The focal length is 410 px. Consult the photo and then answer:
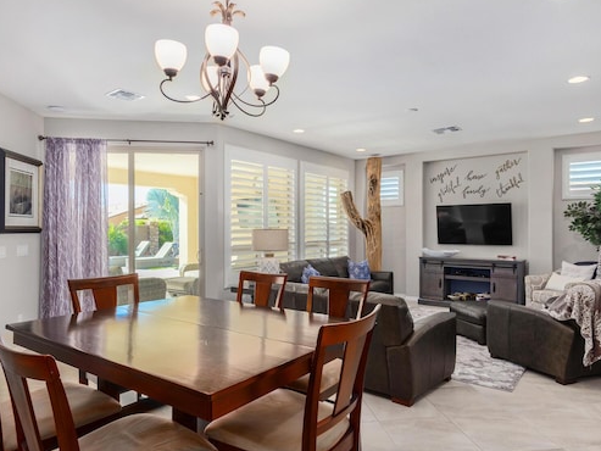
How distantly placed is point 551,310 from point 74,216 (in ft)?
16.7

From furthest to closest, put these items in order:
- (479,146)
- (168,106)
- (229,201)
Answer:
(479,146), (229,201), (168,106)

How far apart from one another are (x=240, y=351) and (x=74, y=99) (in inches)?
148

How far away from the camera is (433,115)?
5.00 meters

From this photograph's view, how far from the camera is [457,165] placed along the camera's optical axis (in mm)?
7249

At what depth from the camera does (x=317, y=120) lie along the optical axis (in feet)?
17.1

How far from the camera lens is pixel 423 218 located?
7.56 meters

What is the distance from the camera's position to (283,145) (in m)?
6.51

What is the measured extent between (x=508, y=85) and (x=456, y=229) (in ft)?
11.5

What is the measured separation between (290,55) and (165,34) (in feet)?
3.08

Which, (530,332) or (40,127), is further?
(40,127)

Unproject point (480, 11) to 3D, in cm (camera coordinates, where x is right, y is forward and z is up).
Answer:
(112, 258, 133)

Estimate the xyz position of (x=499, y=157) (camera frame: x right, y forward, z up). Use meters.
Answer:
(3.27, 6.83, 1.11)

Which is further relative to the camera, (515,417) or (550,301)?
(550,301)

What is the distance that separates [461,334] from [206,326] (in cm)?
378

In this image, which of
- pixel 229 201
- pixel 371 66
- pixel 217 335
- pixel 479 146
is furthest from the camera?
pixel 479 146

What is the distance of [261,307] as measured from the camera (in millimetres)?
2790

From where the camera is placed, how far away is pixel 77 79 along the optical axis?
3712 mm

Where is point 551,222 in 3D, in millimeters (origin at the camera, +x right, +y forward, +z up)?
(3777, 6250, 45)

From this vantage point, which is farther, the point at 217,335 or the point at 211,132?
the point at 211,132

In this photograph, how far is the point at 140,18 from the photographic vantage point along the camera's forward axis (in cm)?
265

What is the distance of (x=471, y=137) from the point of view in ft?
20.6

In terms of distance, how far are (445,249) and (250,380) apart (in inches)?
256
